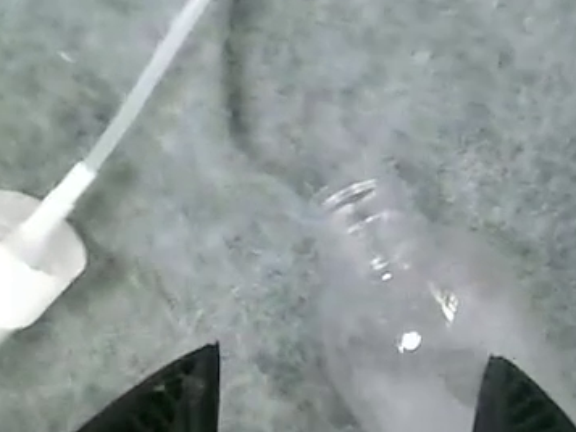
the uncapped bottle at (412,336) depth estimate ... 6.7 in.
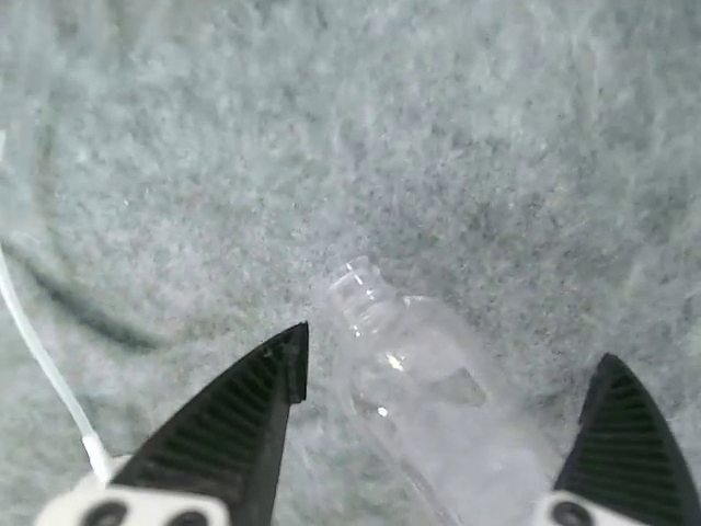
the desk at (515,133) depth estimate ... 5.6 in.
